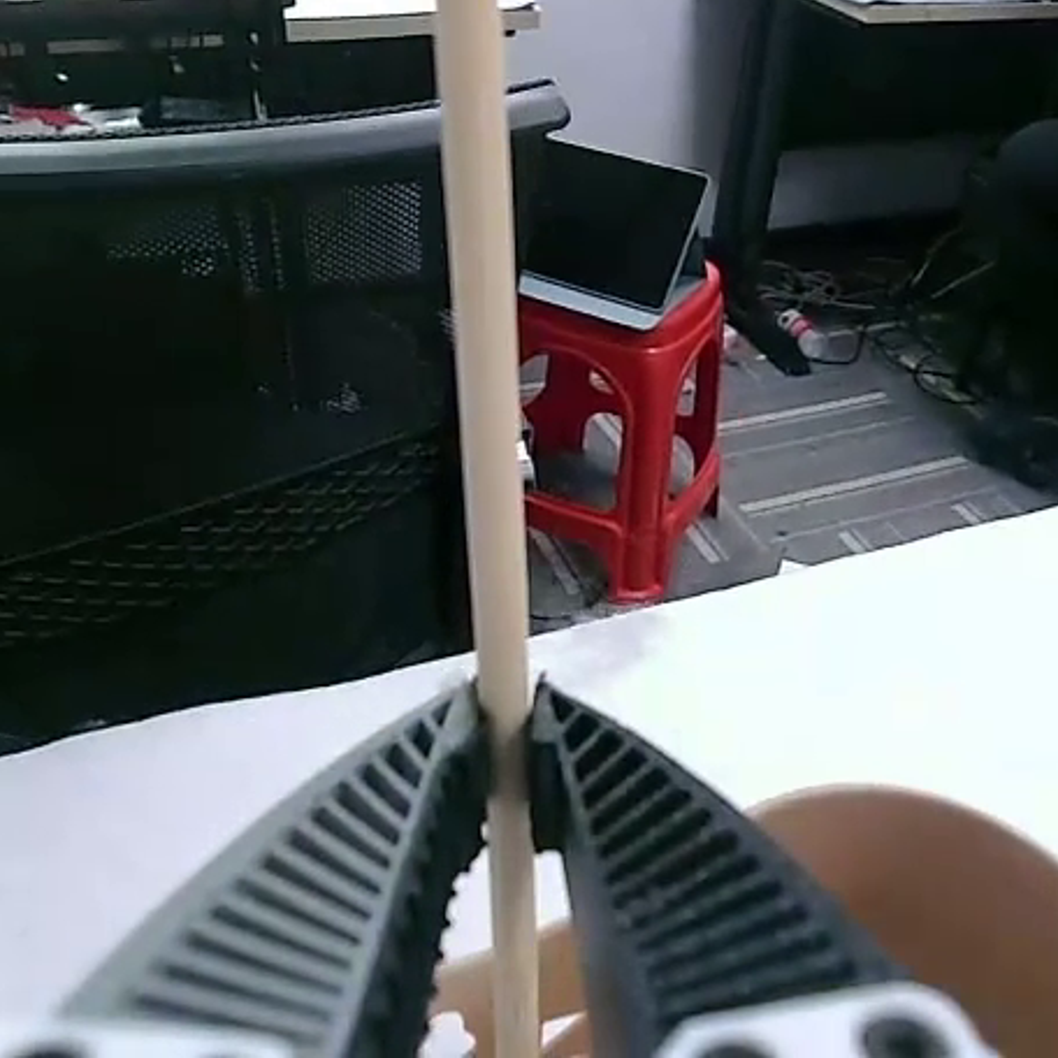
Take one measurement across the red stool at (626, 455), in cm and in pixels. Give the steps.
True span ≈ 37.5 cm
Opposite edges: (621, 327), (633, 598)
Apparent span = √((633 − 621)² + (598 − 327)²) = 271 px
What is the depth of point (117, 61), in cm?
108.8
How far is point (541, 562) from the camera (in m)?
1.473
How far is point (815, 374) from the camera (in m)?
1.955
